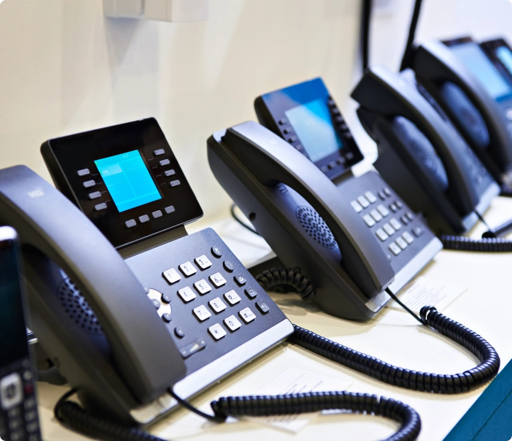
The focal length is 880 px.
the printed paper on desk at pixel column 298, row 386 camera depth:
0.638 meters
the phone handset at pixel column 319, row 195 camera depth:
0.727 meters
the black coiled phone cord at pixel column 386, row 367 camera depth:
0.656 meters
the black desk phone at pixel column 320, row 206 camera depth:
0.726 meters
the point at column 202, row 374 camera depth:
0.621 meters
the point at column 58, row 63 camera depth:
0.732 meters
